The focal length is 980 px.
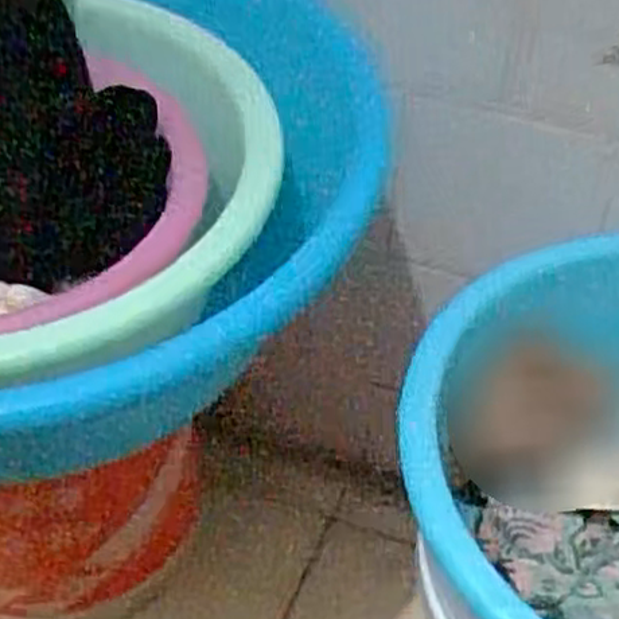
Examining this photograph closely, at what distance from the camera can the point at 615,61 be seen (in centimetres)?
65.4

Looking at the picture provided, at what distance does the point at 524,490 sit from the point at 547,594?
0.063 m

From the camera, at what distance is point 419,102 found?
709 millimetres

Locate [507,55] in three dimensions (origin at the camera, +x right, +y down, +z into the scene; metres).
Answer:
(0.137, -0.172, 0.686)

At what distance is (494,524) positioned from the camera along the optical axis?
56.3cm

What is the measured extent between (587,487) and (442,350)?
11.2cm

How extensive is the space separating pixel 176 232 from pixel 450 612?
261 millimetres

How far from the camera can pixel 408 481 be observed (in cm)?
50.0

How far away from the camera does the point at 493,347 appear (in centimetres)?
58.5

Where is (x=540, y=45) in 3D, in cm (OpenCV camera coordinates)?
(15.3, -17.3, 66.3)

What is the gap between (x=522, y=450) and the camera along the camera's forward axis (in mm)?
550

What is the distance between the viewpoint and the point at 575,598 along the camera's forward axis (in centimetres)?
49.0

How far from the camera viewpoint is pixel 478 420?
56.3 cm

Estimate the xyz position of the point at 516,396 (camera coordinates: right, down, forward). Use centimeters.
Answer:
(12.1, 5.2, 56.9)

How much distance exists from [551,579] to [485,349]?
0.143m

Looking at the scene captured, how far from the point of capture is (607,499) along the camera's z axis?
517mm
